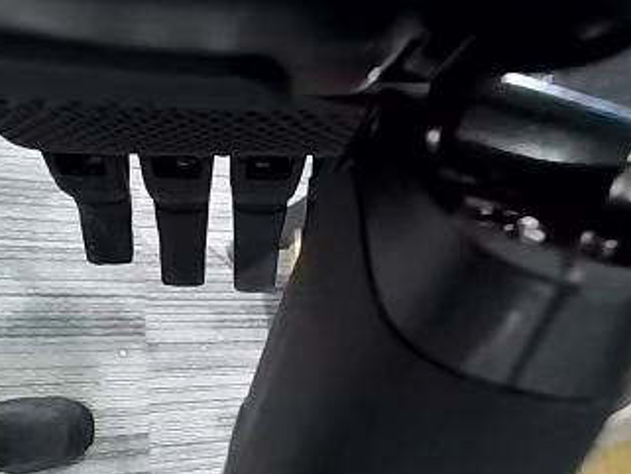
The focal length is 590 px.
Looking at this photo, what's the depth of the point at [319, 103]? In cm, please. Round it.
7cm
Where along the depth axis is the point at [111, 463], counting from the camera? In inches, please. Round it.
21in
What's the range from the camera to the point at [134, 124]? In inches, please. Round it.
3in
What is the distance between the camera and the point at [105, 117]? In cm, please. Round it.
8cm
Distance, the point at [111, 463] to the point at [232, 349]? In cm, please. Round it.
16cm
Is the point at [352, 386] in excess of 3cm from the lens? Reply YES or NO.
YES
